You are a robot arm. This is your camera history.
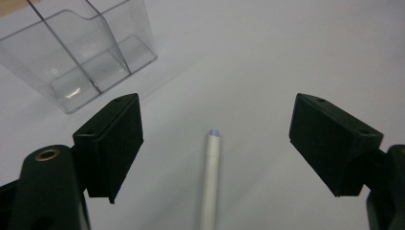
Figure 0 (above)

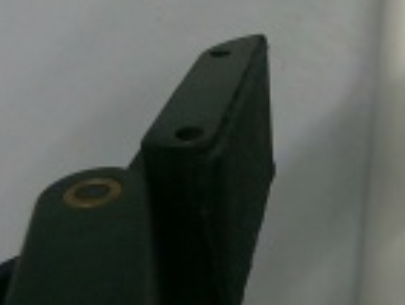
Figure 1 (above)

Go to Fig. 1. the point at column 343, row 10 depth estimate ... 14 cm.
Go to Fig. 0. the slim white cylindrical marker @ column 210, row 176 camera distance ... 19 cm.
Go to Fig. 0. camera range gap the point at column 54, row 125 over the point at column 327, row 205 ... 4 cm.
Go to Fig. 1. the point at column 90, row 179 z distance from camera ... 8 cm.
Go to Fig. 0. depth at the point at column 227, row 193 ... 19 cm.
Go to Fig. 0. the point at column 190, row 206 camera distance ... 19 cm.
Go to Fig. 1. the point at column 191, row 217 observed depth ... 8 cm.
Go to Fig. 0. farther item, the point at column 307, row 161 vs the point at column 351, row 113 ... The point at column 351, row 113.
